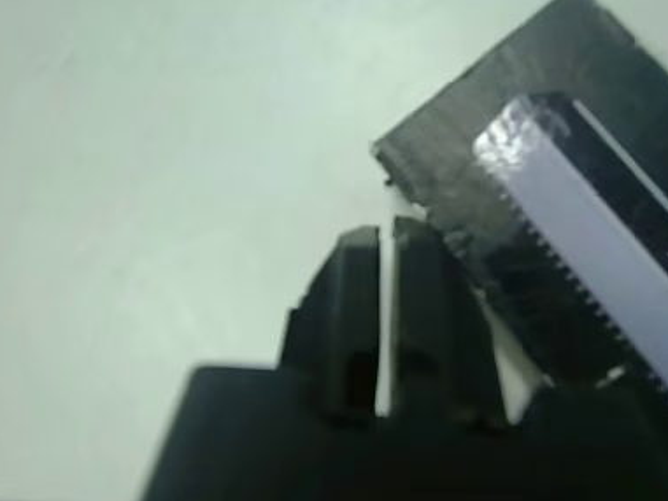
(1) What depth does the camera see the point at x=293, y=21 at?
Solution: About 15.2 centimetres.
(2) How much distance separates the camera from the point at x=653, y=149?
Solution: About 9.4 centimetres.
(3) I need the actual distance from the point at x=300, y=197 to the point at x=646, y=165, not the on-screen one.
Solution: About 8.6 centimetres.
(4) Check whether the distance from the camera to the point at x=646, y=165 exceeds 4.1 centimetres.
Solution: Yes.
